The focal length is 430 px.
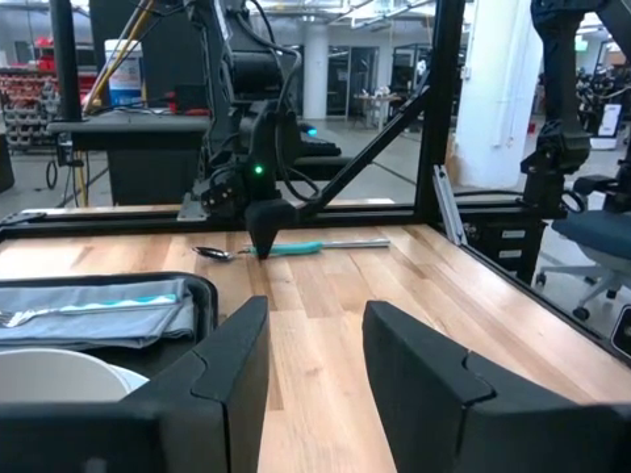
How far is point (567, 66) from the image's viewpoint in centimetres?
72.4

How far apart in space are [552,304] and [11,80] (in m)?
5.194

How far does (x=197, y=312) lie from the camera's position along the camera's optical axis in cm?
45.6

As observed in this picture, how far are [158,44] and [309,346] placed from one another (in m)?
1.283

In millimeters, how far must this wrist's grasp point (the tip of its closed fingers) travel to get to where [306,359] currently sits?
309

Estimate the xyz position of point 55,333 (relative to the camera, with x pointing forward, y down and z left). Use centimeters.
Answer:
(38.3, 9.2, 24.9)

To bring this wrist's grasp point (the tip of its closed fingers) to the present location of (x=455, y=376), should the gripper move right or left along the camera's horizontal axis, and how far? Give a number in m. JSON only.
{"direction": "right", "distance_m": 0.021}

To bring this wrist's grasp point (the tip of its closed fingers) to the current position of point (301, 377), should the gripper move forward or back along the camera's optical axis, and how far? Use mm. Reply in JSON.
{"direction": "forward", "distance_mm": 268}

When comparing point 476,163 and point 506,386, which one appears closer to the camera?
point 506,386

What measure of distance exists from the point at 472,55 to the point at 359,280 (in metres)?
3.507

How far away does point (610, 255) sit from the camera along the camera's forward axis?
195.5cm

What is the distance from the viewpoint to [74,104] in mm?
923

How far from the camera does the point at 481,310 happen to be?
497mm

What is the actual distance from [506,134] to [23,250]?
11.862 ft

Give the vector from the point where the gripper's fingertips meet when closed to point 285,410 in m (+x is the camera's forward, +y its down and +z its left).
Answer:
(0.231, 0.121, 0.025)

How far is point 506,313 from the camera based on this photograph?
19.42 inches

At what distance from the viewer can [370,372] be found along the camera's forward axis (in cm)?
10.0

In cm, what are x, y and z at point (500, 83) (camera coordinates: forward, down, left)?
(339.2, -117.5, -140.5)

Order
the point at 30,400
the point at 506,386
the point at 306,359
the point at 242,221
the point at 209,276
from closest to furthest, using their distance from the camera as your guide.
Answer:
the point at 506,386 → the point at 30,400 → the point at 306,359 → the point at 209,276 → the point at 242,221

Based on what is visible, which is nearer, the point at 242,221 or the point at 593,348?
the point at 593,348

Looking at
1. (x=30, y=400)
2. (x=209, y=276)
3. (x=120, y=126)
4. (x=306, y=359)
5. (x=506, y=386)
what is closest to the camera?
(x=506, y=386)

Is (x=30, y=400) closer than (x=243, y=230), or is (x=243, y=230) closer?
(x=30, y=400)

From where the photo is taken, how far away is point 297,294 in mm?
513

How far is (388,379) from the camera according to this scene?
0.088 meters

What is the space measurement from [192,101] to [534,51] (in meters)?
3.100

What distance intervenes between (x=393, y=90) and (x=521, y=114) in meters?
1.514

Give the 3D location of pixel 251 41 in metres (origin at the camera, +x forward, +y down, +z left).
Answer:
(0.480, -0.222, 0.074)
